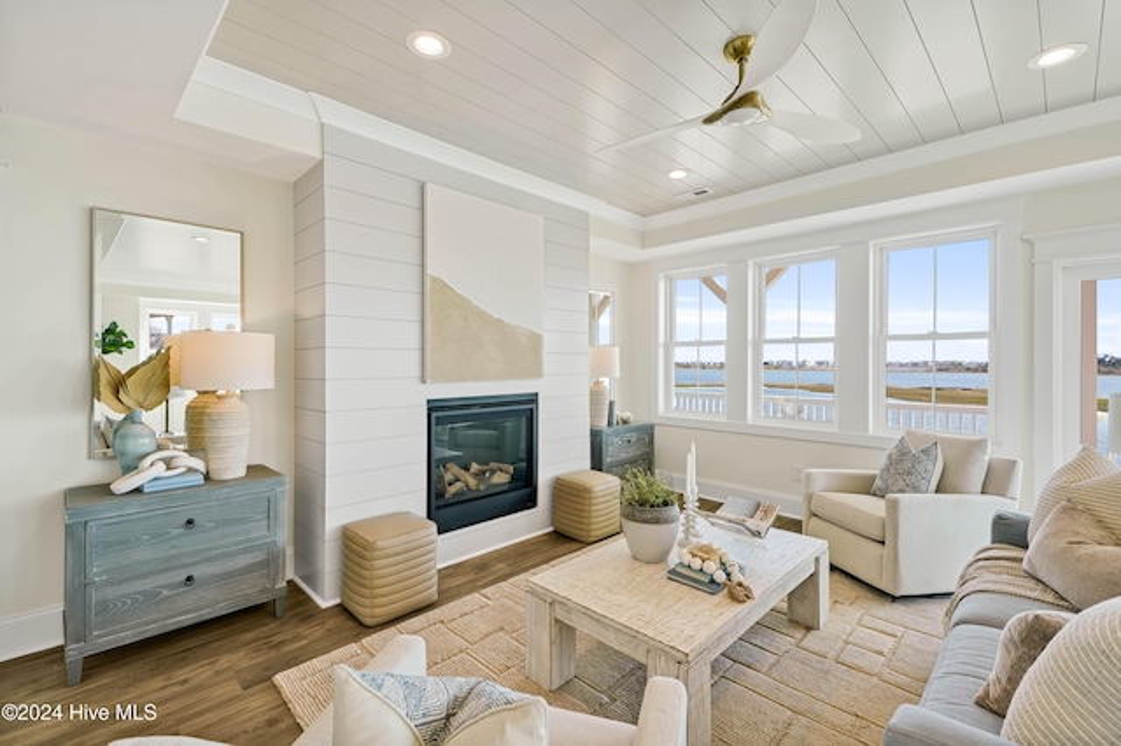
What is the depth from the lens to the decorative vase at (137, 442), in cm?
232.2
